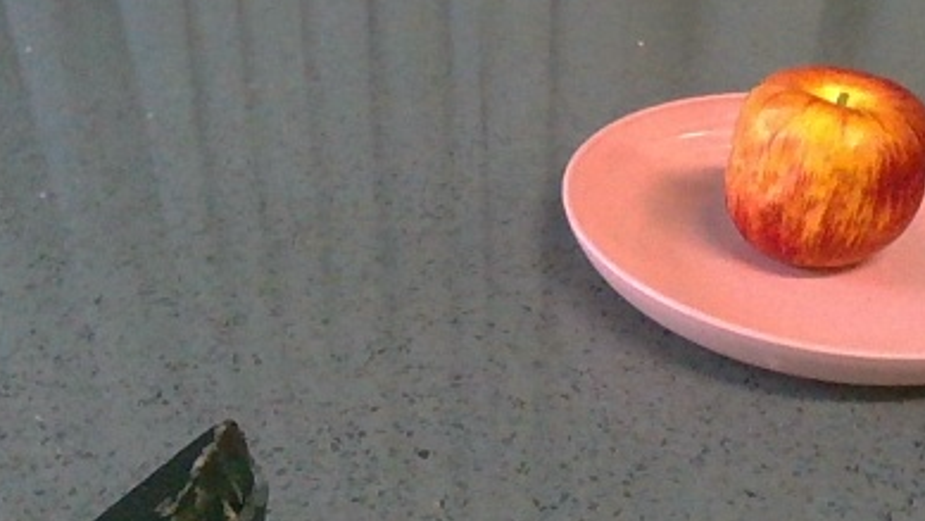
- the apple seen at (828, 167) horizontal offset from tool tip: Right 82 mm.
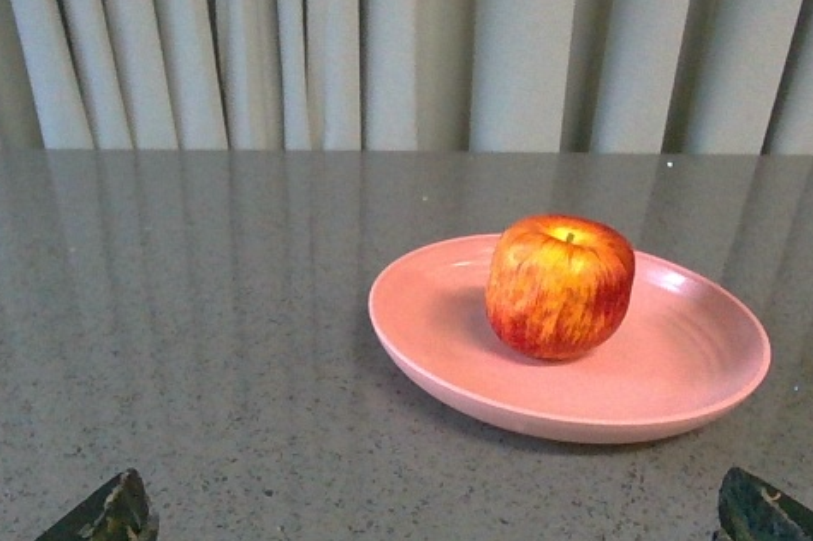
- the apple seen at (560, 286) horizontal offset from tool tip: Right 82 mm.
